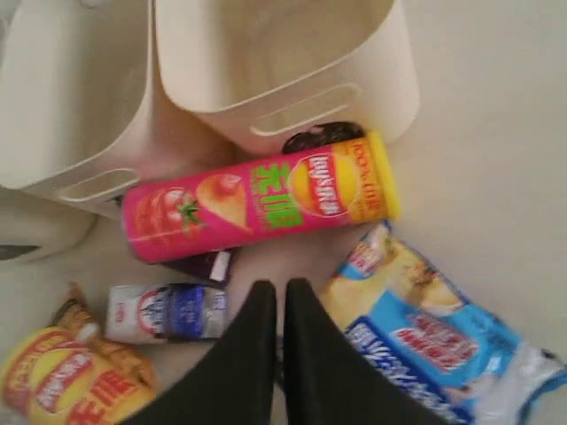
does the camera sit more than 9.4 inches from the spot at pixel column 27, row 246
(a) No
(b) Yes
(b)
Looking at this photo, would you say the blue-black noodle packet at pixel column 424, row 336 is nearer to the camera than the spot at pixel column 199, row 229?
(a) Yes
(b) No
(a)
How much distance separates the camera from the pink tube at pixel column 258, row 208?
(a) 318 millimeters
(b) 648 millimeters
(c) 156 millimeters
(a)
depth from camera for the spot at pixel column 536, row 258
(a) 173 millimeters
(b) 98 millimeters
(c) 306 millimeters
(c)
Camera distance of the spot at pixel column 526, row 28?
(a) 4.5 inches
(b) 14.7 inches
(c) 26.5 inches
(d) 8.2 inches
(b)
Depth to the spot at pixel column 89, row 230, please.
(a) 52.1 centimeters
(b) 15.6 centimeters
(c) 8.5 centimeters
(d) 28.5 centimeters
(a)
